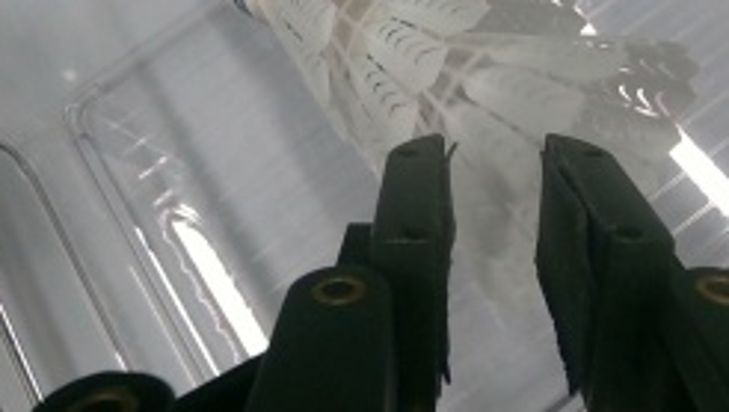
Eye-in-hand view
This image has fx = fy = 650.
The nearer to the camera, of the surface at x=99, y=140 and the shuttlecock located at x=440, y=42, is the shuttlecock located at x=440, y=42.
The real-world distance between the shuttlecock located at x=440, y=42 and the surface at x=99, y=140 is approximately thirteen centimetres.
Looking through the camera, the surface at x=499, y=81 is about twelve centimetres away.
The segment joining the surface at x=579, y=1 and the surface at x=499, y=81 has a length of eight centimetres.
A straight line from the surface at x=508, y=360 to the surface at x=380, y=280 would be ten centimetres long.
